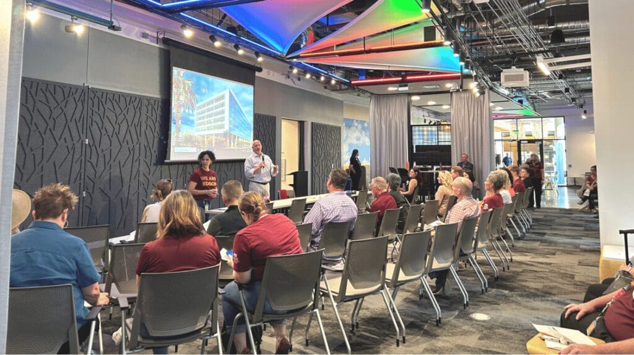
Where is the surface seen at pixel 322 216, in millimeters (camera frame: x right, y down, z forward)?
(54, 401, 4051)

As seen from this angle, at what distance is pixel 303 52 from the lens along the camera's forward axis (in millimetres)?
9148

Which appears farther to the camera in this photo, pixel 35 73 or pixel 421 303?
pixel 35 73

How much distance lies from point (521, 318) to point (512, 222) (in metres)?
4.35

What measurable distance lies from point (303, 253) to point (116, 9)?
6541 millimetres

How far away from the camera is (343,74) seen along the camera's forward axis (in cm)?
1253

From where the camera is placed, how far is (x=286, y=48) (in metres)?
8.63

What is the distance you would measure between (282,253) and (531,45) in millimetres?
8717

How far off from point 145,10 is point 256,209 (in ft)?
19.5

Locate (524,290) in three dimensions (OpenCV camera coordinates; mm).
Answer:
(2316, 1256, 4395)

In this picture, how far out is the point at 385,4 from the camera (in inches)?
243

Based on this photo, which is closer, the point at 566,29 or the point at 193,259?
the point at 193,259

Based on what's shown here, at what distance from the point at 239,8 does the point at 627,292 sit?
6.42 meters

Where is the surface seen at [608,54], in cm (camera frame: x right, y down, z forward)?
(308, -129, 416)

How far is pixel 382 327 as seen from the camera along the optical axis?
3373mm

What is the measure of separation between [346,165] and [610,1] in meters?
11.5

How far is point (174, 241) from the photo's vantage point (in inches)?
90.2

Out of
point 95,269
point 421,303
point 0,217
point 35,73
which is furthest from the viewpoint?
point 35,73

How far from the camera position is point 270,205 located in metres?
5.63

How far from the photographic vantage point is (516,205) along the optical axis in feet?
24.8

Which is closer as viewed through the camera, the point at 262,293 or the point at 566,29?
the point at 262,293

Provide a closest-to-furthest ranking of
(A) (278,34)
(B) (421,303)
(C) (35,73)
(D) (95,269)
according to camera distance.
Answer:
(D) (95,269) → (B) (421,303) → (C) (35,73) → (A) (278,34)

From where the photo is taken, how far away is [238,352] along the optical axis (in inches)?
106
